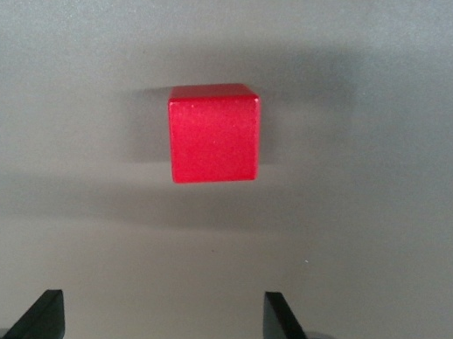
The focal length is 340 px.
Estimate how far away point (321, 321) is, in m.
0.305
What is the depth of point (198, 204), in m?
0.258
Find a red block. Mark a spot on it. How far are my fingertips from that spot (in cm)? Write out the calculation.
Where the fingertips would meet: pixel (164, 312), depth ≈ 16.4 cm
Red block: pixel (214, 119), depth ≈ 18.1 cm
Forward = object depth - fingertip depth = 18.1 - 16.4 = 1.7 cm
Right of the fingertips ≈ 2.6 cm
Down from the fingertips ≈ -9.7 cm
Straight-line distance = √(forward² + right² + down²) = √(1.7² + 2.6² + (-9.7)²) = 10.2 cm
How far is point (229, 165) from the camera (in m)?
0.192
